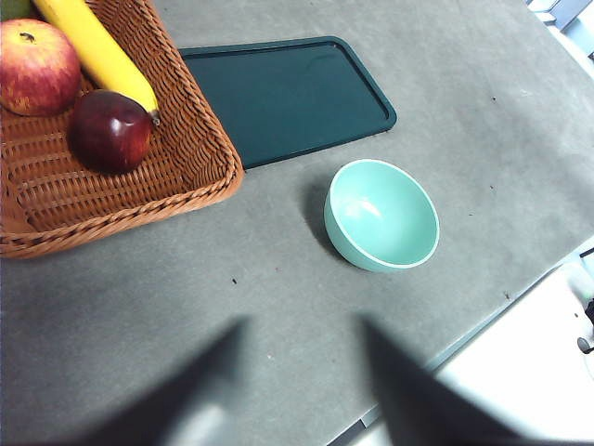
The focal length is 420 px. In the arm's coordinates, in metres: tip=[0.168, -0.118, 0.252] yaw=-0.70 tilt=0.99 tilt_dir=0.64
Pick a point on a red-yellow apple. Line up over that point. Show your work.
Red-yellow apple: pixel (40, 65)
Where the gripper would land: (202, 437)
Error right in the picture ≈ -0.165 m
Error up in the picture ≈ 0.236 m
Picture right, in the arm's axes = (cos(yaw), sin(yaw)) = (cos(-0.70), sin(-0.70)) = (0.765, -0.644)
Picture up, in the arm's axes = (-sin(yaw), cos(yaw)) = (0.644, 0.765)
Move = error right * picture right + error up * picture up = -0.165 * (0.765, -0.644) + 0.236 * (0.644, 0.765) = (0.026, 0.287) m
New position = tip + move = (0.168, -0.118) + (0.026, 0.287) = (0.194, 0.169) m
Distance to move = sqrt(0.026^2 + 0.287^2) = 0.288 m
Lined up already (within 0.02 m)? 0.288 >= 0.02, so no
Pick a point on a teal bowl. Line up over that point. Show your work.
Teal bowl: pixel (380, 216)
Where the gripper would land: (202, 437)
Error right in the picture ≈ 0.164 m
Error up in the picture ≈ 0.224 m
Picture right, in the arm's axes = (cos(yaw), sin(yaw)) = (cos(-0.70), sin(-0.70)) = (0.765, -0.644)
Picture up, in the arm's axes = (-sin(yaw), cos(yaw)) = (0.644, 0.765)
Move = error right * picture right + error up * picture up = 0.164 * (0.765, -0.644) + 0.224 * (0.644, 0.765) = (0.270, 0.066) m
New position = tip + move = (0.168, -0.118) + (0.270, 0.066) = (0.438, -0.052) m
Distance to move = sqrt(0.270^2 + 0.066^2) = 0.278 m
Lined up already (within 0.02 m)? 0.278 >= 0.02, so no
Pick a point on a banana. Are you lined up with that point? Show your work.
Banana: pixel (106, 62)
Where the gripper would land: (202, 437)
Error right in the picture ≈ -0.130 m
Error up in the picture ≈ 0.282 m
Picture right, in the arm's axes = (cos(yaw), sin(yaw)) = (cos(-0.70), sin(-0.70)) = (0.765, -0.644)
Picture up, in the arm's axes = (-sin(yaw), cos(yaw)) = (0.644, 0.765)
Move = error right * picture right + error up * picture up = -0.130 * (0.765, -0.644) + 0.282 * (0.644, 0.765) = (0.082, 0.299) m
New position = tip + move = (0.168, -0.118) + (0.082, 0.299) = (0.250, 0.181) m
Distance to move = sqrt(0.082^2 + 0.299^2) = 0.310 m
Lined up (within 0.02 m)? 0.310 >= 0.02, so no
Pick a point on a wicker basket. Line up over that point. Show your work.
Wicker basket: pixel (60, 204)
Where the gripper would land: (202, 437)
Error right in the picture ≈ -0.137 m
Error up in the picture ≈ 0.162 m
Picture right, in the arm's axes = (cos(yaw), sin(yaw)) = (cos(-0.70), sin(-0.70)) = (0.765, -0.644)
Picture up, in the arm's axes = (-sin(yaw), cos(yaw)) = (0.644, 0.765)
Move = error right * picture right + error up * picture up = -0.137 * (0.765, -0.644) + 0.162 * (0.644, 0.765) = (0.000, 0.212) m
New position = tip + move = (0.168, -0.118) + (0.000, 0.212) = (0.168, 0.094) m
Distance to move = sqrt(0.000^2 + 0.212^2) = 0.212 m
Lined up already (within 0.02 m)? 0.212 >= 0.02, so no
